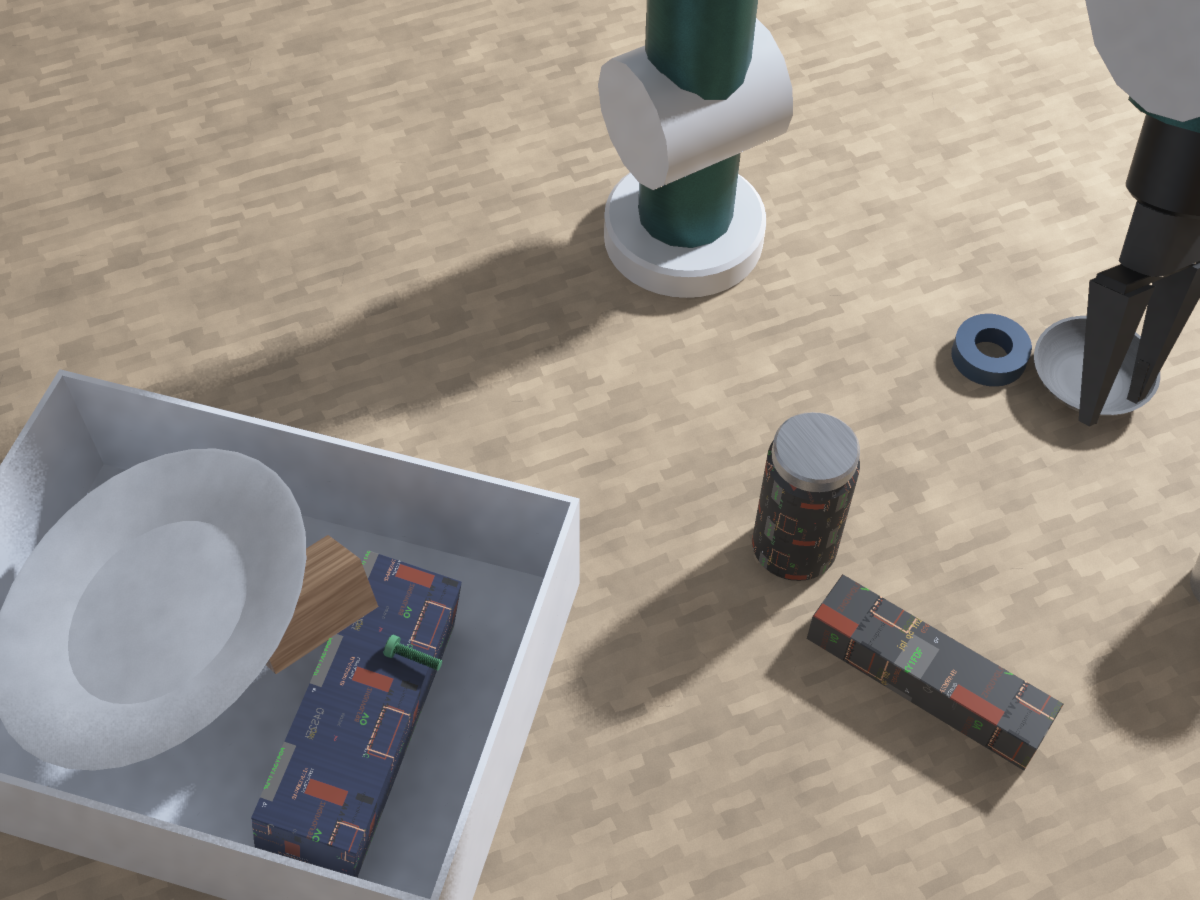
Please report the distance between the lens and the spot at pixel (46,417). A rough figure will do.
It's roughly 111 cm from the lens.
From where this photo was taken, how far away is the spot at pixel (427,440)? A rough figure will do.
Looks like 123 cm.
From where this photo was taken, how far away is the jar located at (805,495)? A rough figure will do.
About 106 cm.
Tell me: the spot at pixel (733,352) or the spot at pixel (631,758), which is nearer the camera?
The spot at pixel (631,758), I think.
The spot at pixel (793,402) further away than the box located at (934,671)?
yep
